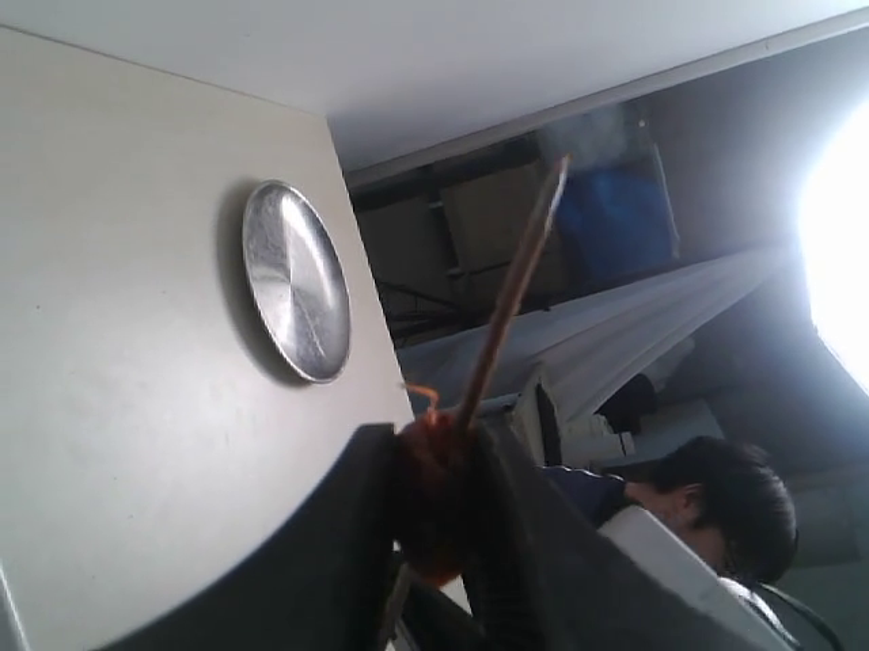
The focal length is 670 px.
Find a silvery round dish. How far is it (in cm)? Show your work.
Pixel: (291, 258)
Edges: (264, 184), (330, 380)
Size in the image = √((330 - 264)² + (380 - 184)²) = 207 px
True size ≈ 20.2 cm
Distance from the camera = focal length · true size / size in the image = 670 · 20.2 / 207 = 65.4 cm
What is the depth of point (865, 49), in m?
3.193
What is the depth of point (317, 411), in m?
0.645
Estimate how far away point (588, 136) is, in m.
3.507
